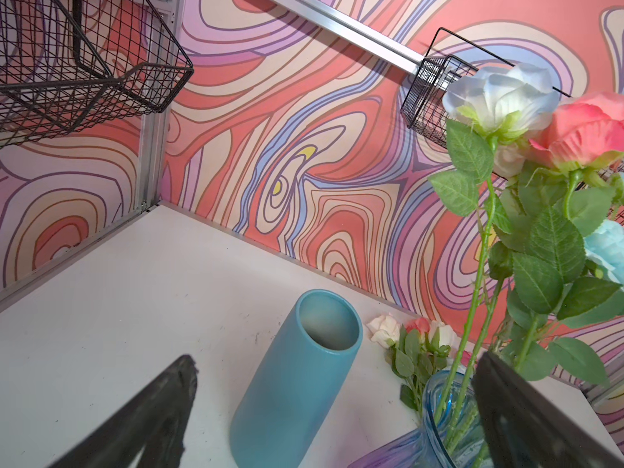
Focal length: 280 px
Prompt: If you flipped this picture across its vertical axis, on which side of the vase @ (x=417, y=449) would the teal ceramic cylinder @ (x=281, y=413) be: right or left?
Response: right

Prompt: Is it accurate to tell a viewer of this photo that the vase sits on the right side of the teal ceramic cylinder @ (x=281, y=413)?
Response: yes

